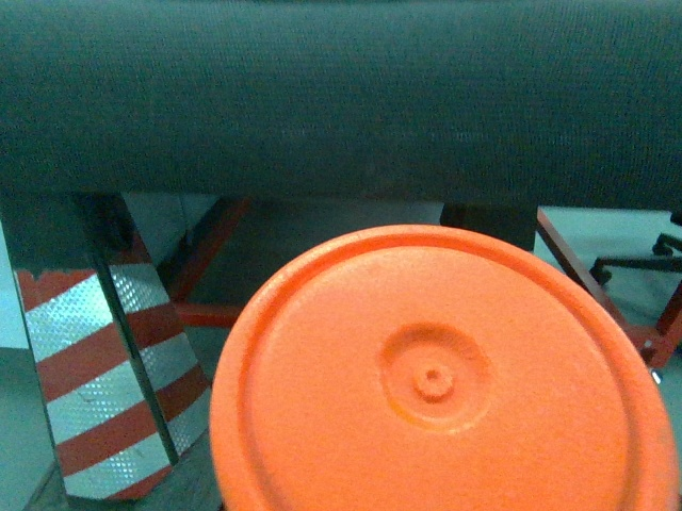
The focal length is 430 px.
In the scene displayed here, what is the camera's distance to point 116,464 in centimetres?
64.0

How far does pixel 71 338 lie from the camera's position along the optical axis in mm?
542

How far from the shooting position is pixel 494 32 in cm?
16.6

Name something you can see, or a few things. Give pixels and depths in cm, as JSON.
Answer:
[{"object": "large round orange disc", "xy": [443, 382], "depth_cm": 6.6}]

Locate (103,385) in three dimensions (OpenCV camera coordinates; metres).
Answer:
(-0.334, 0.163, 0.580)

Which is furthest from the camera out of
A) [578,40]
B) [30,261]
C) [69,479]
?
[69,479]

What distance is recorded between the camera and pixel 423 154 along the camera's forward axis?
0.602 ft

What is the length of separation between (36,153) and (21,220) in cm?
35.2

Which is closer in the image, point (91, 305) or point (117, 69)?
point (117, 69)

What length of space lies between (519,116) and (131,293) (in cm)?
53.4

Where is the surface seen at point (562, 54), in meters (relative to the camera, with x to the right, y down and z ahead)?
(0.082, -0.082, 0.165)

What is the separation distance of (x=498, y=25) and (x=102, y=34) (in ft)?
0.52

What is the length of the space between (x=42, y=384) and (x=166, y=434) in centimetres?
17.9

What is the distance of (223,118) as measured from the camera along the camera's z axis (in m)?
0.18

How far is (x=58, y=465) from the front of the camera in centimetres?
62.7

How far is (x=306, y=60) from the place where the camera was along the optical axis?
6.74 inches

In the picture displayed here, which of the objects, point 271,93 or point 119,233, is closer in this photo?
point 271,93

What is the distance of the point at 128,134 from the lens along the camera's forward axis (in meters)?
0.19
